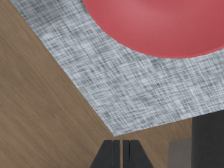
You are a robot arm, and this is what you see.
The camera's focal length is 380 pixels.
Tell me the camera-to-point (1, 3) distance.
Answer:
Point (1, 3) sits about 147.6 cm away.
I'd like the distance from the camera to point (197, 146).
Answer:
Looks like 54.1 cm.
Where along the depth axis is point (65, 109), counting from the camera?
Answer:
182.3 cm.
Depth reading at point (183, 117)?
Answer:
It's about 43.5 cm away.
